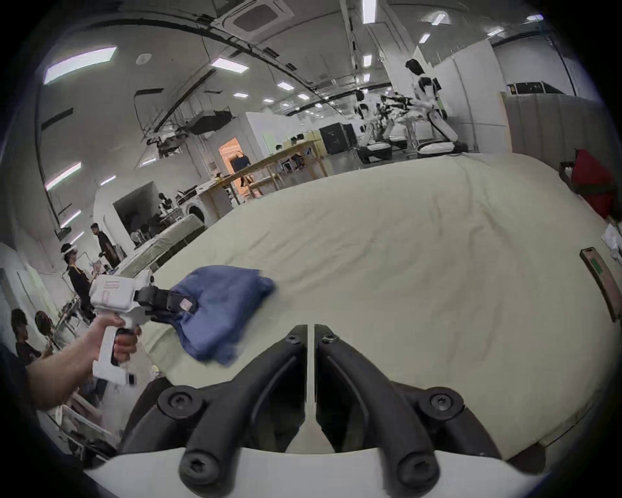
Prompt: Need to know how much deeper the spot at (221,210) is than the spot at (430,145).
Response: 2.9 feet more distance.

Prompt: Looking at this photo, is the spot at (253,123) farther from the camera than the spot at (281,302)? Reply YES or NO.
Response: YES

Prompt: What distance is the spot at (416,320) from the camera at?
Response: 0.6 feet or so.

Prompt: Which is closer to where the photo was taken from, the spot at (327,294) or the spot at (164,189)?
Response: The spot at (327,294) is nearer.

Prompt: How far would I have to move to get from the spot at (327,294) to the spot at (221,210) in a straight line?
Response: My estimate is 9.3 feet.

Prompt: I need the actual distance from the spot at (430,145) to the spot at (281,302), not the on-screen one.
Response: 8.4 feet or so.

